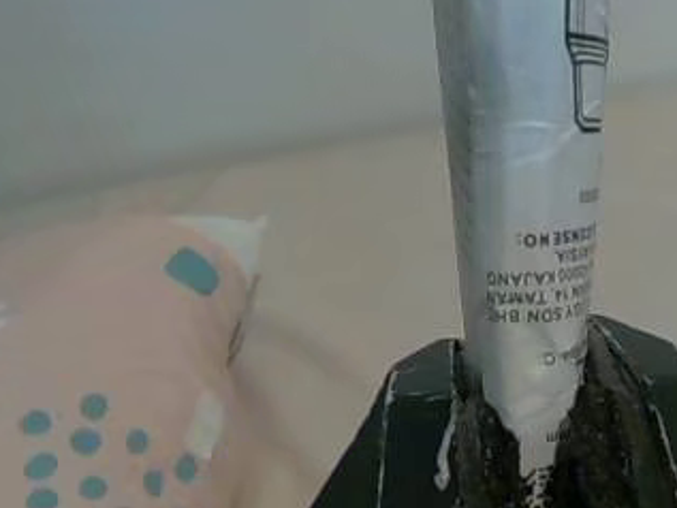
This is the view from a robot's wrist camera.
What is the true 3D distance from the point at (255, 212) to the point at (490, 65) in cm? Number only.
74.7
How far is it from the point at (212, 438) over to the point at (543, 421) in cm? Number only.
44.0
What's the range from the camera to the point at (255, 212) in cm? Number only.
81.2
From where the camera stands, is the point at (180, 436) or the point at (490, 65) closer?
point at (490, 65)
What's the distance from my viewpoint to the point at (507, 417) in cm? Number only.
7.7
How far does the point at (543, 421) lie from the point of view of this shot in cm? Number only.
7.7
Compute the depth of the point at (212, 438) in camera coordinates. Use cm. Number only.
49.9
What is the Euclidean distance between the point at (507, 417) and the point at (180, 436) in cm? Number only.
41.9
